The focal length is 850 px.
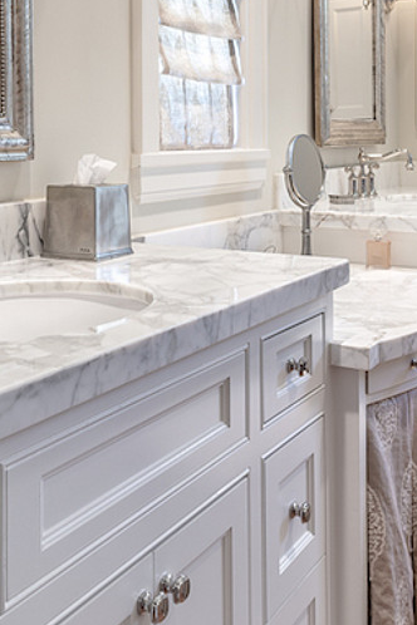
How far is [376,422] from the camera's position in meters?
1.60

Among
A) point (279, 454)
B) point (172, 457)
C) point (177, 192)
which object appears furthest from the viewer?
point (177, 192)

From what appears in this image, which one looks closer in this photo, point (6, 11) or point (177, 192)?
point (6, 11)

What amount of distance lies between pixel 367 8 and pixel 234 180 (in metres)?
1.30

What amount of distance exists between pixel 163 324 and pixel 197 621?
1.36 feet

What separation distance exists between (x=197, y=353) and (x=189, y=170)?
113 centimetres

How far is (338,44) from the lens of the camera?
298 centimetres

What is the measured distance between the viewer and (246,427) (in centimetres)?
124

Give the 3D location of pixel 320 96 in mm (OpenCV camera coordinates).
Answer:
(381, -735, 2840)

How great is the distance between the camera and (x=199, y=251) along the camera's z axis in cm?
161

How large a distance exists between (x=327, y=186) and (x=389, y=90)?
892 millimetres

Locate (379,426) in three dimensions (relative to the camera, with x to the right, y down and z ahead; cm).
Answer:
(32, 21, 161)

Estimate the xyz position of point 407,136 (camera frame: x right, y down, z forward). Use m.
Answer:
(0.89, -0.79, 3.77)

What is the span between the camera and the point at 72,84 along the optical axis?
67.4 inches

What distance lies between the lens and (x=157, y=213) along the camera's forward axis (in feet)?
6.72

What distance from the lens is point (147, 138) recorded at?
1939mm

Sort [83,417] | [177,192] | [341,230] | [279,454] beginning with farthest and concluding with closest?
[341,230]
[177,192]
[279,454]
[83,417]

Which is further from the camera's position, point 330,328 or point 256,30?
point 256,30

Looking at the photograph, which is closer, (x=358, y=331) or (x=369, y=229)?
(x=358, y=331)

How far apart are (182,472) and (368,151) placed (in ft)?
8.41

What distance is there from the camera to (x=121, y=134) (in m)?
1.88

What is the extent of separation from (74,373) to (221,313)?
297mm

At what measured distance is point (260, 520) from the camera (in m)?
1.30
